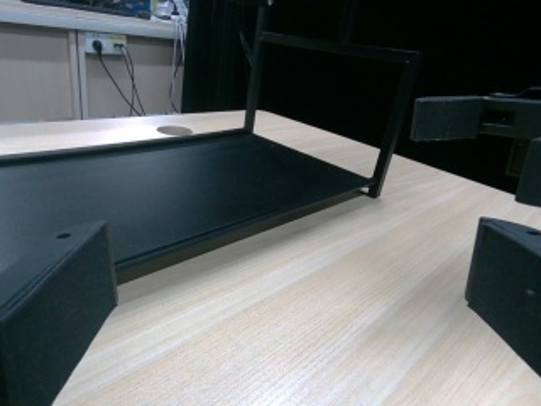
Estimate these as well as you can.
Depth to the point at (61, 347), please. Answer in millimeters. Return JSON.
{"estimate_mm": 68}
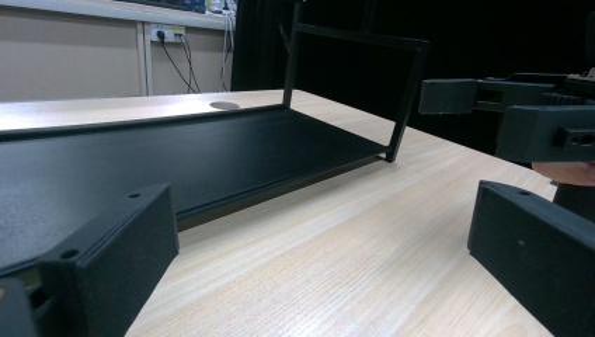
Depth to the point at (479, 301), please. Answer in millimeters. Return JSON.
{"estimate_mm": 183}
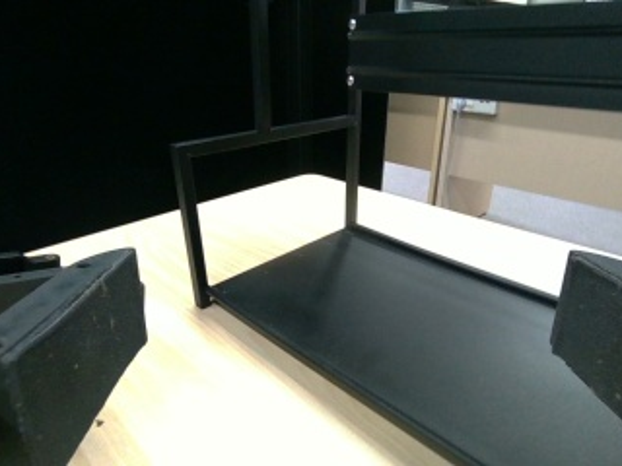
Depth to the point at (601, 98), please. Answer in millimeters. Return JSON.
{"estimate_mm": 258}
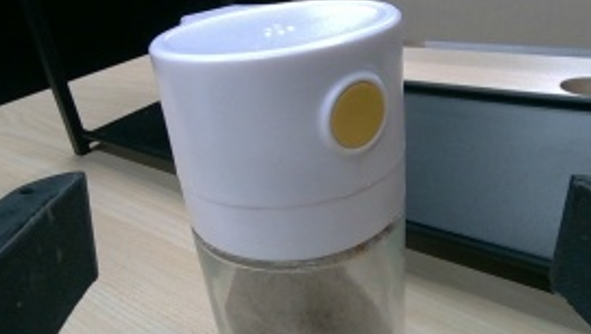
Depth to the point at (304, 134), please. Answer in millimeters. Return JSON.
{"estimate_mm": 97}
